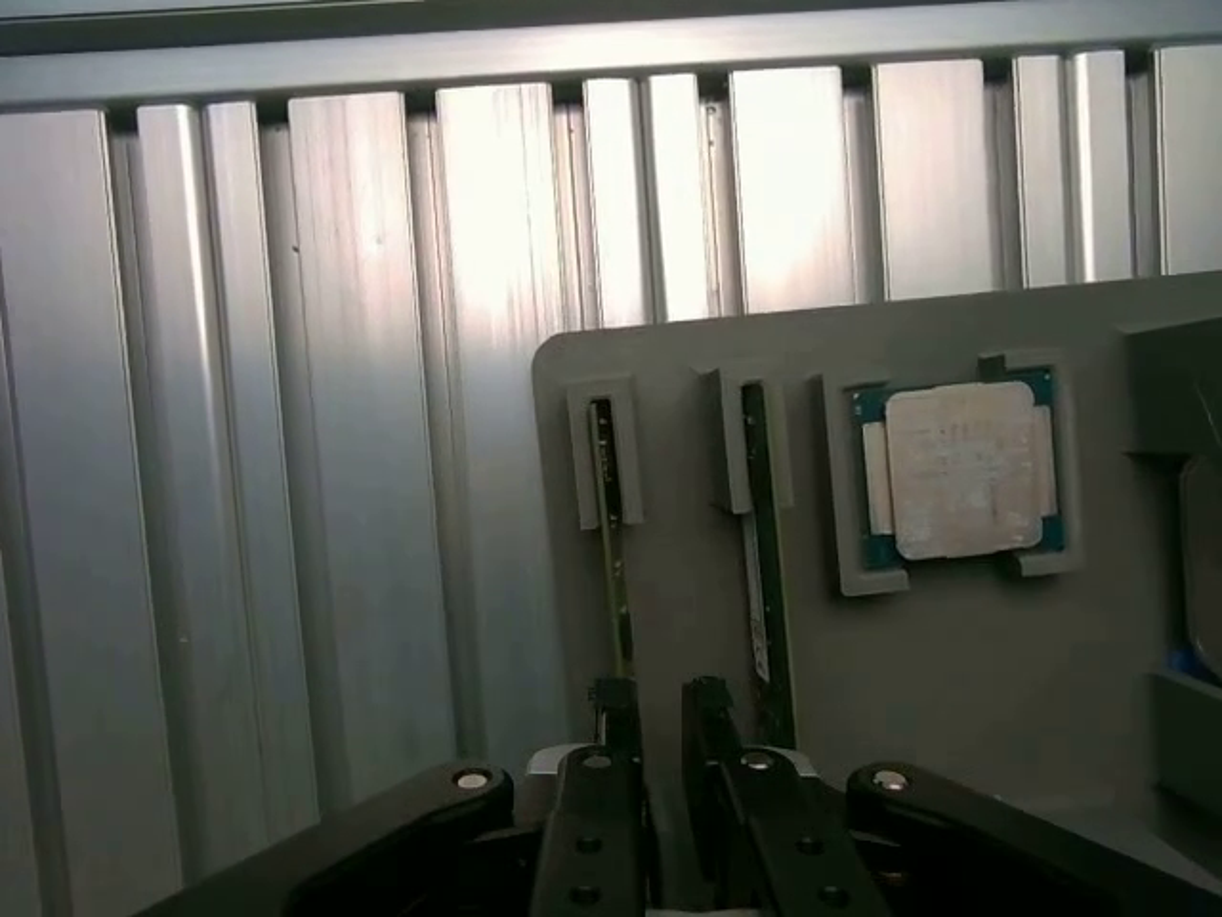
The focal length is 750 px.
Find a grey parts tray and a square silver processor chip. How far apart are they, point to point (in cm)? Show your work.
Grey parts tray: pixel (995, 673), depth ≈ 20.5 cm
Square silver processor chip: pixel (965, 444), depth ≈ 18.7 cm
Offset across the image ≈ 6.5 cm
Depth offset = 20.5 - 18.7 = 1.8 cm
Distance = √(offset across the image² + depth offset²) = √(6.5² + 1.8²) = 6.7 cm
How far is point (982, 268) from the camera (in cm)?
20.9
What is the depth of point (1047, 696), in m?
0.21
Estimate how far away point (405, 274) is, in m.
0.21
